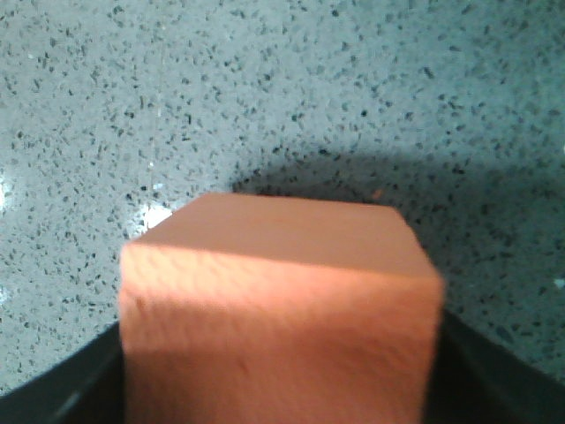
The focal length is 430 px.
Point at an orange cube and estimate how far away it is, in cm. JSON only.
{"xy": [278, 300], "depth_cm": 8.3}
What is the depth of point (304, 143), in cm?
14.3
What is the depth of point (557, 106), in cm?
12.5
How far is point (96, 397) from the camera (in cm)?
7.1
